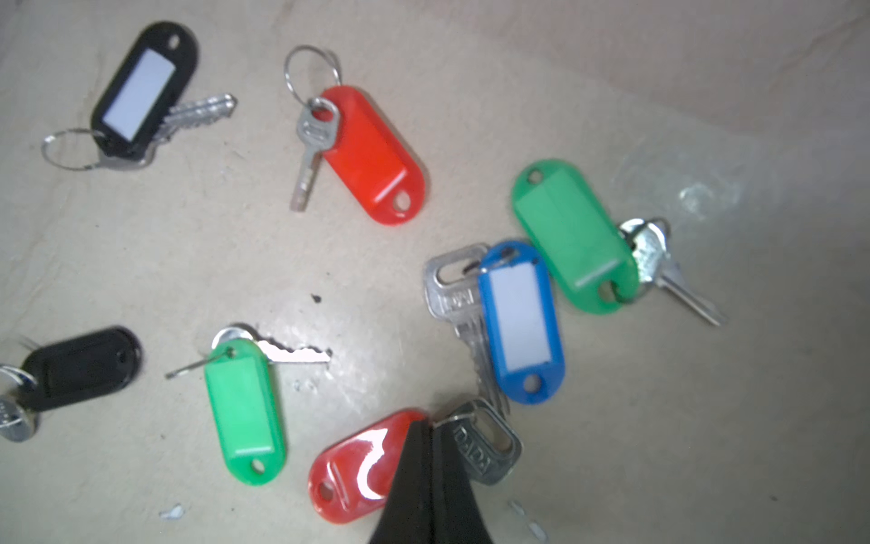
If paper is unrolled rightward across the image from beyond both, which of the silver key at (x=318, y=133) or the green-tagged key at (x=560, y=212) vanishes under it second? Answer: the green-tagged key
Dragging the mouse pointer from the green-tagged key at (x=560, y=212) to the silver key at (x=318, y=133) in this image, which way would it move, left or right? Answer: left
